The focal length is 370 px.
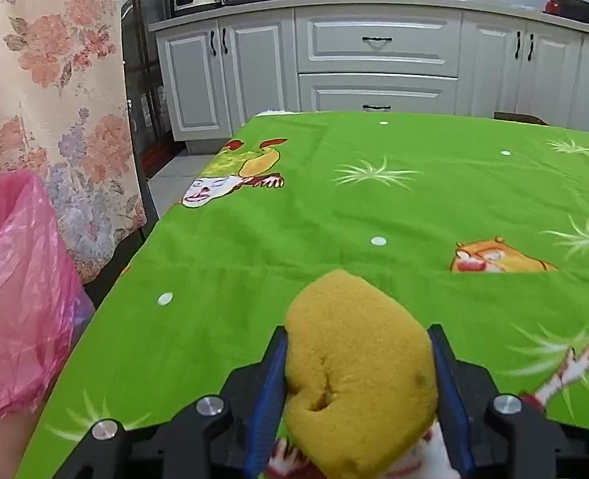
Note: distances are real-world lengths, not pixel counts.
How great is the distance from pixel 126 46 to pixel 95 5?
1.54 metres

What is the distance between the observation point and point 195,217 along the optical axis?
0.29 meters

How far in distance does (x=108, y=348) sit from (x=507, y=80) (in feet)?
5.63

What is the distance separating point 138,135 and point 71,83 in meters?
1.58

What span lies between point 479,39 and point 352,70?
1.933 feet

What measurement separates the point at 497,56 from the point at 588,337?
158.4cm

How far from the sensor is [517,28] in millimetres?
1173

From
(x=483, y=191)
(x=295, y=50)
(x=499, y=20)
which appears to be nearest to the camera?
(x=483, y=191)

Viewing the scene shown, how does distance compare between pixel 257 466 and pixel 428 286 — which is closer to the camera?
pixel 257 466

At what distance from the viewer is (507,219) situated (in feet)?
0.77

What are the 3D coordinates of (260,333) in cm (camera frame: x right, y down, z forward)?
(-1.9, 4.8, 18.8)

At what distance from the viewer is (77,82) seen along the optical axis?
1.553ft

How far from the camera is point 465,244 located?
221 mm

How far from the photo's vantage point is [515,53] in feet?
4.07

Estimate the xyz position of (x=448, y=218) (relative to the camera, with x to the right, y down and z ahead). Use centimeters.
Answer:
(10.9, -1.6, 24.7)

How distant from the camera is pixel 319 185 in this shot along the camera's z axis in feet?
1.00

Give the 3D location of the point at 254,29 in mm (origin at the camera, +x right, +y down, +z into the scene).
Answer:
(-222, -962, 1502)

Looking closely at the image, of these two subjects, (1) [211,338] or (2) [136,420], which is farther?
(1) [211,338]

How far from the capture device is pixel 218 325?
0.20 meters

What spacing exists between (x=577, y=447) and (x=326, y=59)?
1693 millimetres

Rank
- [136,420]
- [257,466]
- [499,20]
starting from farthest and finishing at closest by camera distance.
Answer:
[499,20]
[136,420]
[257,466]

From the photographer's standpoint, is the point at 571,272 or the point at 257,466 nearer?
the point at 257,466

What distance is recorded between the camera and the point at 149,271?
0.791 ft
